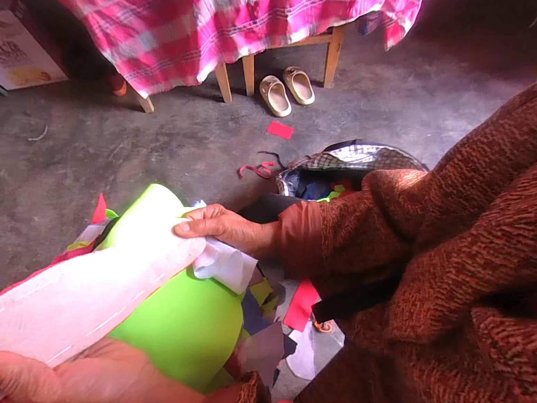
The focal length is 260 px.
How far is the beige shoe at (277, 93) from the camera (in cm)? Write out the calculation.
Edge pixels: (265, 76), (287, 115)
Real size across the view ≈ 19.3 cm
Size in the image = √((287 - 265)² + (115 - 76)²) = 45 px
Distance from the camera = focal length × real size / size in the image = 260 × 19.3 / 45 = 111.5 cm
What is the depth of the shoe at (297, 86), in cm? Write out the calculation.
Edge pixels: (288, 66), (311, 103)
Real size across the view ≈ 19.0 cm
Size in the image = √((311 - 288)² + (103 - 66)²) = 44 px
Distance from the camera = focal length × real size / size in the image = 260 × 19.0 / 44 = 112.3 cm
